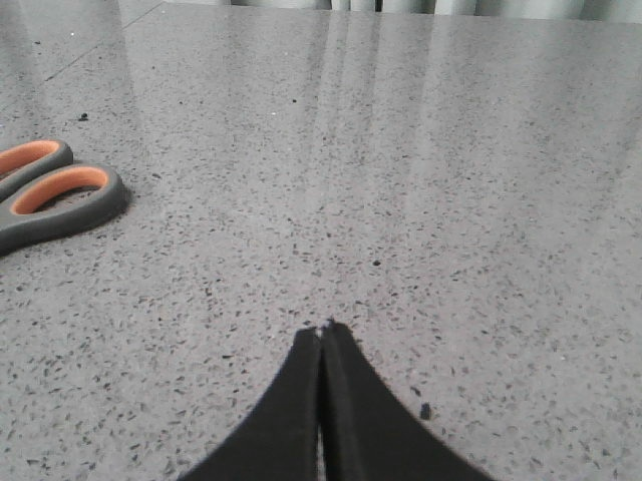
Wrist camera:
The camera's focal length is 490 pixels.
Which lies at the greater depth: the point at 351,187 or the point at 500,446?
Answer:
the point at 351,187
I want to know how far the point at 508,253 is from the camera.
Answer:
8.4 inches
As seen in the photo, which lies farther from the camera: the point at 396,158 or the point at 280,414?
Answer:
the point at 396,158
